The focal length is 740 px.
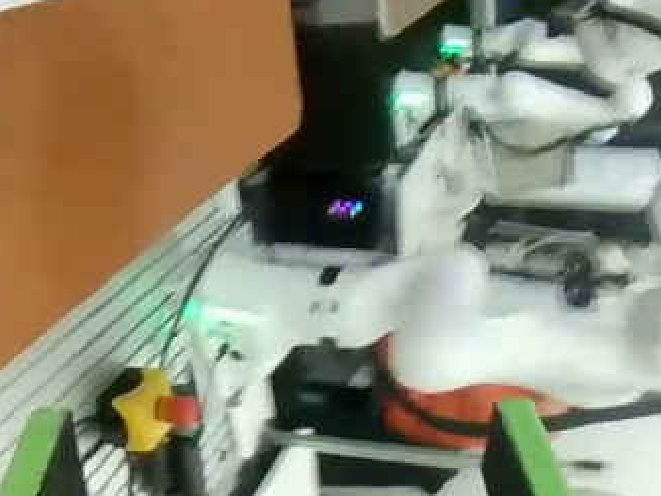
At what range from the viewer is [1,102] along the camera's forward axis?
1.713 ft

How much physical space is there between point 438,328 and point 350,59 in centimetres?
123.4

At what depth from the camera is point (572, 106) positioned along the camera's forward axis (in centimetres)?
188.7

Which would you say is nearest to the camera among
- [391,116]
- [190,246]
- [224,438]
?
[190,246]

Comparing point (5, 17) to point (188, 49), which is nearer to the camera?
point (5, 17)

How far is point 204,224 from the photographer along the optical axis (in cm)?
104.6

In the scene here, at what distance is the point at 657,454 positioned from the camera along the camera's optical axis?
116.14 inches

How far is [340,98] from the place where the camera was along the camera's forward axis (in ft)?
6.682

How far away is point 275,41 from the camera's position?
1.027 meters

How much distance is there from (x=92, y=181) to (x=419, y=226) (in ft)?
5.497

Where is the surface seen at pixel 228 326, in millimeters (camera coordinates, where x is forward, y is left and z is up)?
(1024, 142, -110)

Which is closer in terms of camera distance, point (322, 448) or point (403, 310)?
point (403, 310)

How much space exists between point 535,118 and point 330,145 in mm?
606

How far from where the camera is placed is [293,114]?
1.107 m

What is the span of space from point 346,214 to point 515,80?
95.0 centimetres

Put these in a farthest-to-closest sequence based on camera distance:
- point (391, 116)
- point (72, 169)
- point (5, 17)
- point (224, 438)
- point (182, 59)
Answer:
point (391, 116) → point (224, 438) → point (182, 59) → point (72, 169) → point (5, 17)

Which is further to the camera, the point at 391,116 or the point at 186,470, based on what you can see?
the point at 391,116

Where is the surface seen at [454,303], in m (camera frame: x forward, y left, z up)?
(0.911, -0.155, -0.070)

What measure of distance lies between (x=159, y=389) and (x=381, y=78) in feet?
4.193

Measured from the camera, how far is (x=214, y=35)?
33.58 inches

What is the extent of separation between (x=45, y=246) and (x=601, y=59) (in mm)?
713

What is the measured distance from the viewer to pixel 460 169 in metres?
2.749

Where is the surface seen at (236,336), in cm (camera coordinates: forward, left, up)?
(103.2, 13.1, -12.6)
